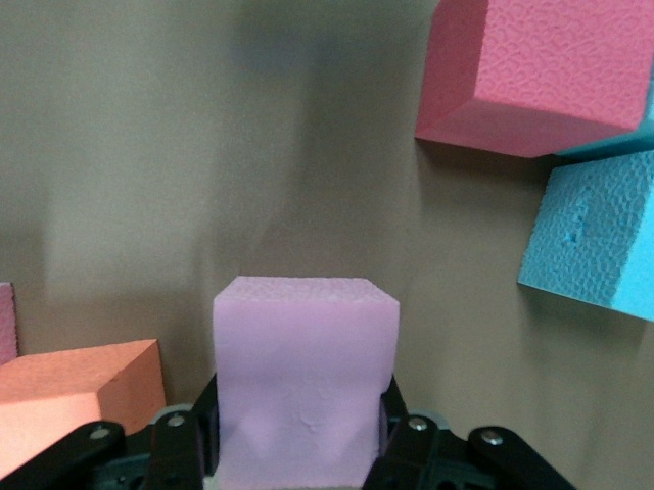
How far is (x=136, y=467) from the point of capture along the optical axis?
104mm

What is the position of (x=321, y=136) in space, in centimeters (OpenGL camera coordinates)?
(-0.4, 5.2, -18.2)

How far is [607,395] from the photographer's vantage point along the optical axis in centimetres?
20.8

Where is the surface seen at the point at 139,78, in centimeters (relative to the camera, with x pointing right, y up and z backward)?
(-8.3, 7.5, -17.1)

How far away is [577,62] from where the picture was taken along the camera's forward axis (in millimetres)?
131

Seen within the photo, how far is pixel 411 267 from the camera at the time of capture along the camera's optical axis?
7.52 inches

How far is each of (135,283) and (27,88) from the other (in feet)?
0.31

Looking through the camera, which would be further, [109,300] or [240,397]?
[109,300]

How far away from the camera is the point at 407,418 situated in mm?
117

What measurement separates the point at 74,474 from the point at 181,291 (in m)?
0.09

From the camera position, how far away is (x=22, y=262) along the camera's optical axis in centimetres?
17.2

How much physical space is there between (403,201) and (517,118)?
62mm

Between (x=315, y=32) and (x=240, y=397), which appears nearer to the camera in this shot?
(x=240, y=397)

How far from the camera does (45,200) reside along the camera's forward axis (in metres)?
0.17

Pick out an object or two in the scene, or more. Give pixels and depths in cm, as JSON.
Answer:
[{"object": "lilac block", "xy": [304, 383], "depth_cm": 12.8}]

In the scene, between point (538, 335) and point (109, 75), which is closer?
point (109, 75)

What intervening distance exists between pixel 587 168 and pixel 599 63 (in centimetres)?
5.1

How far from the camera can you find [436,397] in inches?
7.77
